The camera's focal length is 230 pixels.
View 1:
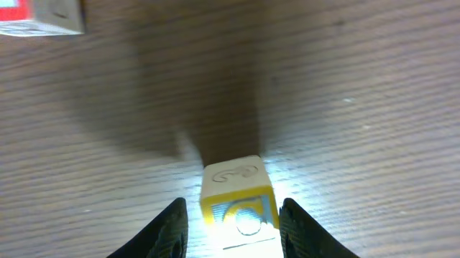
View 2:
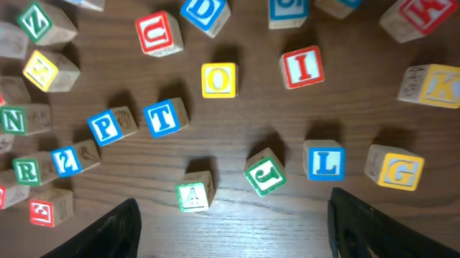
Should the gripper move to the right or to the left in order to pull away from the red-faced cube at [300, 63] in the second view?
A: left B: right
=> A
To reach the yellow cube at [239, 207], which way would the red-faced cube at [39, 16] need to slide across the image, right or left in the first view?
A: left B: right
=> B
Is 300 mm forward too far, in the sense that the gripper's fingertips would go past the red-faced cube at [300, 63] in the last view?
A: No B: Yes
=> B
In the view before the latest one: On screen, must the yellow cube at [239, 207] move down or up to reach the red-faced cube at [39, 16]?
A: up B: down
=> A
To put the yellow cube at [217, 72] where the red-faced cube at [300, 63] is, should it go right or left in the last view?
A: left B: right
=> B
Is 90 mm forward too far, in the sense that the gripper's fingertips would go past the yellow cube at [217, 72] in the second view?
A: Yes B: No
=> B
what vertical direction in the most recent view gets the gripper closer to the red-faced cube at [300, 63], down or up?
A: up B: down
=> A
